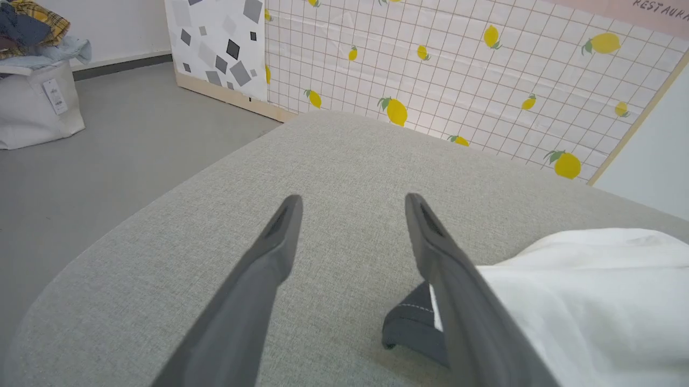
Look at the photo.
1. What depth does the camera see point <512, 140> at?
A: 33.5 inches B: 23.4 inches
A
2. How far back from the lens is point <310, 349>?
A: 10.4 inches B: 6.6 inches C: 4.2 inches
B
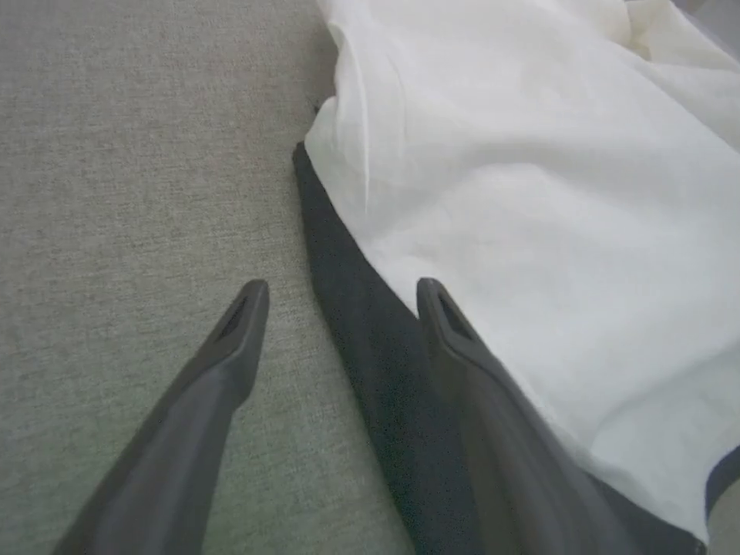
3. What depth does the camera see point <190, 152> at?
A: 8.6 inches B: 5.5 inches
B
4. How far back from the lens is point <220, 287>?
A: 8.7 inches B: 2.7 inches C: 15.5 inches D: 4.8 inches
D
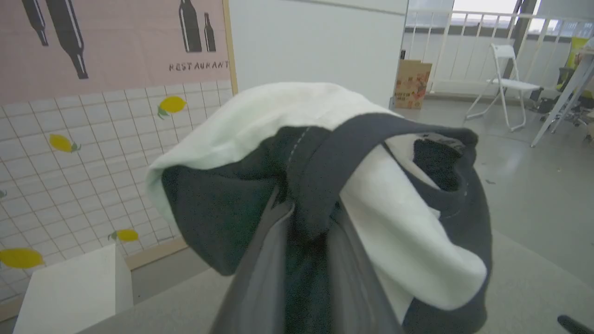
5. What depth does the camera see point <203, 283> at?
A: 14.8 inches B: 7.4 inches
A
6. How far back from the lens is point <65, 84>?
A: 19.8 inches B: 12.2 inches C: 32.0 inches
A
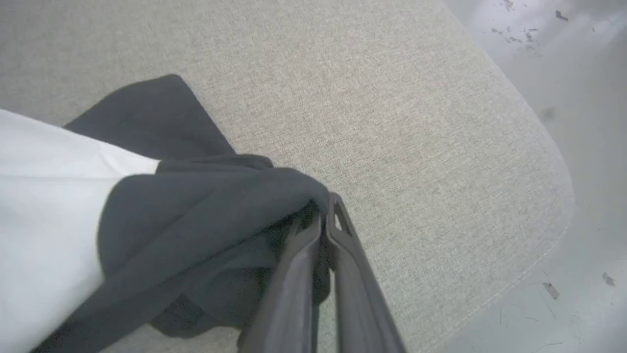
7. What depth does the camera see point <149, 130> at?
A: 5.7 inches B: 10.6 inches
A
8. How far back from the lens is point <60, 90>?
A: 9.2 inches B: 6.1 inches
B
